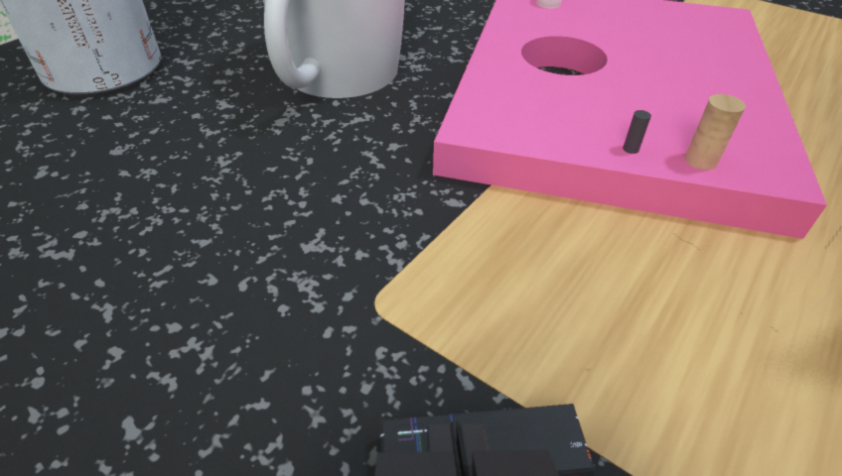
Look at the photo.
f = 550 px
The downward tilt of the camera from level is 45°.
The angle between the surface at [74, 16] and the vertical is 0°.
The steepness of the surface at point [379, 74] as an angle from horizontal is 81°.
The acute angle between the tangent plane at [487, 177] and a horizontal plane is 90°.
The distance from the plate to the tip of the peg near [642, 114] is 2cm.
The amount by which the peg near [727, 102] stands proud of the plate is 3cm.
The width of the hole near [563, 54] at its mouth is 5cm.
